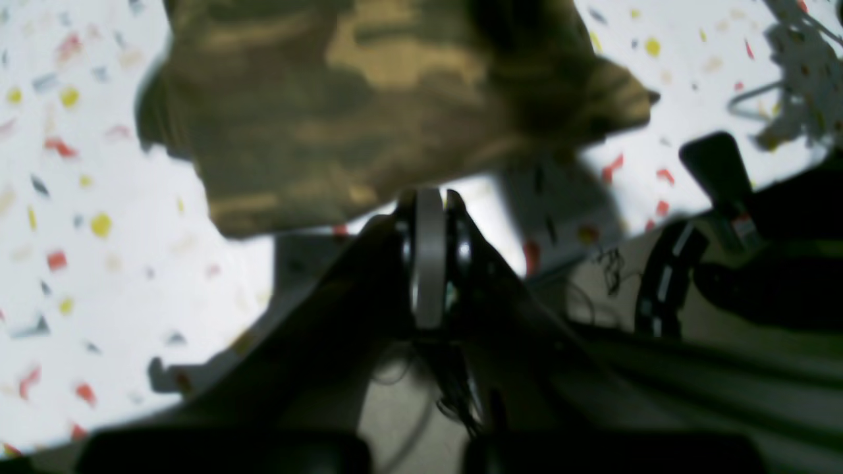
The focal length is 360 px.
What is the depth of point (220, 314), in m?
0.17
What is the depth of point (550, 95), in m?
0.20
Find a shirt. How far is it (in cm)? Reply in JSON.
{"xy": [369, 99], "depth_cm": 19.6}
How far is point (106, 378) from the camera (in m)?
0.17
